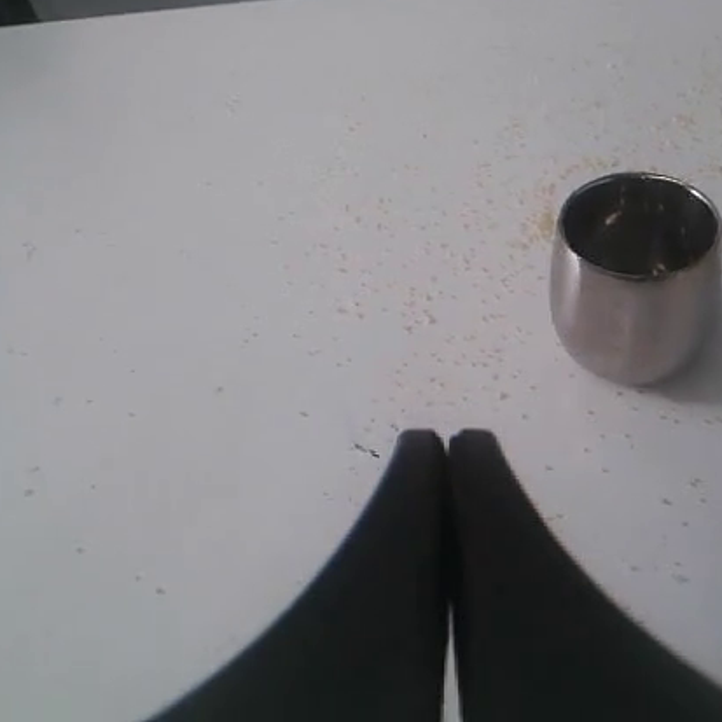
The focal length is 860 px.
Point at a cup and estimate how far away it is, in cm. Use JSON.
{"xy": [635, 292], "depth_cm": 34.2}
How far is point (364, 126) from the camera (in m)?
0.556
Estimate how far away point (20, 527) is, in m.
0.366
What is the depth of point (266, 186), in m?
0.521
